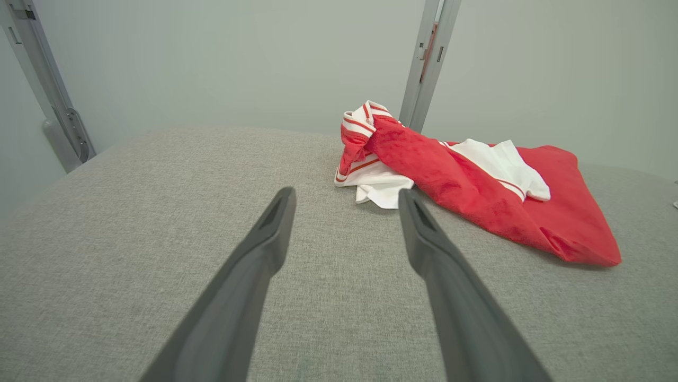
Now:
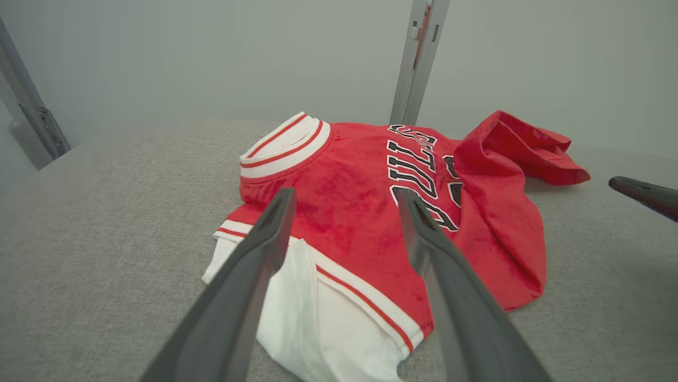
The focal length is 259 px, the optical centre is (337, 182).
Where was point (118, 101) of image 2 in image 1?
[143, 105]
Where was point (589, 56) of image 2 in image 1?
[586, 77]
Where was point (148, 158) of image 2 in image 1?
[182, 157]
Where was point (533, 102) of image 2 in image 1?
[532, 119]
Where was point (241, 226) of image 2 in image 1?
hidden
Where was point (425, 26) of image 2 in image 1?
[430, 46]
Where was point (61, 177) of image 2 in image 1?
[106, 170]
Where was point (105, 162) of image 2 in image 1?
[144, 159]
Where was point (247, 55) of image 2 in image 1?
[265, 68]
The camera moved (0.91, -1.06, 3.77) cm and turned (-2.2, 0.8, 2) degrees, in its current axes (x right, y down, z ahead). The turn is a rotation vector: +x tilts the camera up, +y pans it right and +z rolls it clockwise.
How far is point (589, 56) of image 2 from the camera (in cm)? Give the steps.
Same point in image 1: (586, 77)
Lens distortion: too large to triangulate
Depth by eye ~ 60.2 cm
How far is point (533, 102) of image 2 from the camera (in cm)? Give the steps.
Same point in image 1: (532, 119)
Lens distortion: small
Corrected for the turn = (532, 119) rotated by (2.2, -0.8, -2) degrees = (526, 102)
Disparity in x = 526 - 533 = -7 px, too small to triangulate
Depth by eye ~ 67.2 cm
